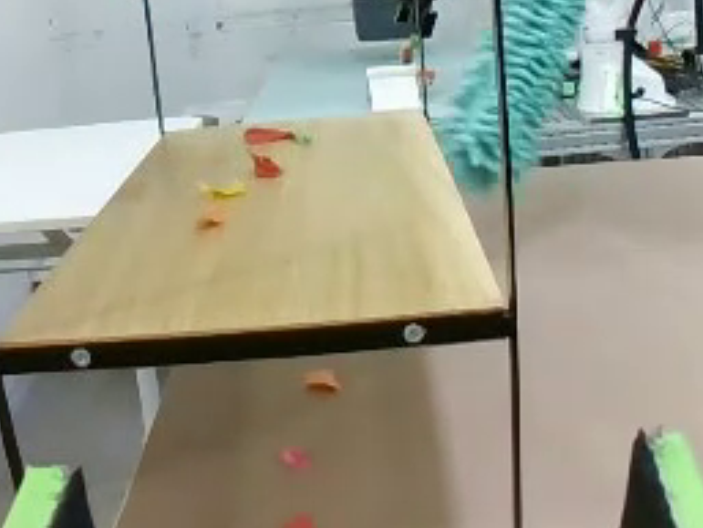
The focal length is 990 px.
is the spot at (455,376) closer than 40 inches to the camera yep
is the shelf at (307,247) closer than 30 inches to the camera yep
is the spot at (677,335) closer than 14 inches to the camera nope
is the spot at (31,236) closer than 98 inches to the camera yep
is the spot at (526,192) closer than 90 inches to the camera yep
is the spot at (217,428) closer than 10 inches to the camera nope
